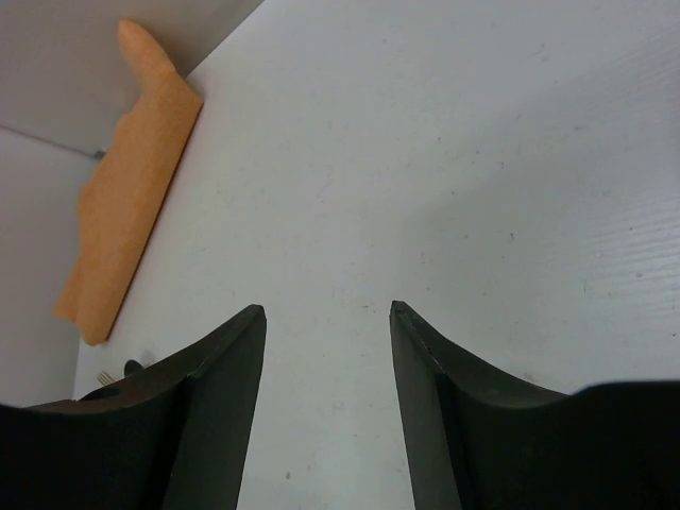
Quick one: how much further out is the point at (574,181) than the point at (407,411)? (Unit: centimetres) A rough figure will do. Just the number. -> 11
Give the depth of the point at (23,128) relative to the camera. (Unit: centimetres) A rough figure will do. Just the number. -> 74
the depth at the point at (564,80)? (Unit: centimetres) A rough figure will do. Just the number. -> 23
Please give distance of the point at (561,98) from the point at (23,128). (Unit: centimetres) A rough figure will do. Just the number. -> 87
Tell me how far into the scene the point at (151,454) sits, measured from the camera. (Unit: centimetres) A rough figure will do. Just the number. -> 6
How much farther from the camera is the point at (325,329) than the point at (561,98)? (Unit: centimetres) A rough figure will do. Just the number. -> 9
